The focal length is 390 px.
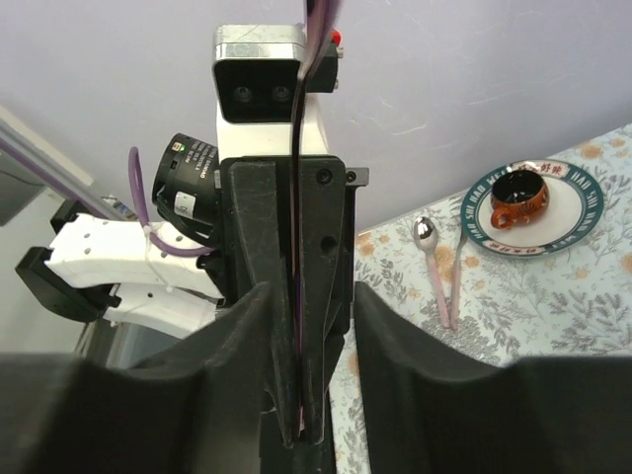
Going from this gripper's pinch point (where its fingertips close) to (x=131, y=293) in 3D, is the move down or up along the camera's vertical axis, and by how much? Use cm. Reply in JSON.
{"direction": "down", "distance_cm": 4.4}

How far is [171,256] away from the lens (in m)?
0.359

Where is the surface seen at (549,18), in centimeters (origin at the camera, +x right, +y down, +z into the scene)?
(33.0, -31.5, 54.2)

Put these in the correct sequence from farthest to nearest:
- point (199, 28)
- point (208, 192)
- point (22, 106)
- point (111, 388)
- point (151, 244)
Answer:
point (22, 106), point (199, 28), point (151, 244), point (208, 192), point (111, 388)

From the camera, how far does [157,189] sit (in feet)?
0.868

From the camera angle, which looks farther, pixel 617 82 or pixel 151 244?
pixel 617 82

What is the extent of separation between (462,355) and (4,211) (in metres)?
1.131

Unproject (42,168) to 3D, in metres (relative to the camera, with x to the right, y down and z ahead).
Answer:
(-0.455, -0.121, 0.638)

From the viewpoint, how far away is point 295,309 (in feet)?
0.552

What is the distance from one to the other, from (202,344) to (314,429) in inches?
3.16

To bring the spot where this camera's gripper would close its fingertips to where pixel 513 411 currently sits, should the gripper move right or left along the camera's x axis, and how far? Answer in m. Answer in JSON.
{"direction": "right", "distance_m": 0.019}

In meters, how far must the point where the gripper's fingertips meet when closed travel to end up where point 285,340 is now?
0.025

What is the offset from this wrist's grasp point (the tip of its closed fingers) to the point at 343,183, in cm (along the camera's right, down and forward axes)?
(1.4, -4.7, 3.4)

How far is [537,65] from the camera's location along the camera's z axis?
58.9 cm

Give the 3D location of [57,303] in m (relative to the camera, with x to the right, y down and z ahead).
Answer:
(-0.287, 0.069, 0.425)

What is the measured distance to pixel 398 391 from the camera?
66mm

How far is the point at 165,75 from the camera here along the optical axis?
57.4 centimetres

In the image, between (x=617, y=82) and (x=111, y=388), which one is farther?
(x=617, y=82)

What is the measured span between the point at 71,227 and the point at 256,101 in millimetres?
319

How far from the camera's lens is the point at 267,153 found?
0.635 feet

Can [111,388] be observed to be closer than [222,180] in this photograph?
Yes

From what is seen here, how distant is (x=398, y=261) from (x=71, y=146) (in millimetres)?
597

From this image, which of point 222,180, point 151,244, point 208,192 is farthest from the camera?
point 151,244

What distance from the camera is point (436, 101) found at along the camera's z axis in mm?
622

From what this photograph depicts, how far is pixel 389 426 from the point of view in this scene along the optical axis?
75 mm

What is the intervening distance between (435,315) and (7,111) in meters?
0.740

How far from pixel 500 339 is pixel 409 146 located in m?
0.348
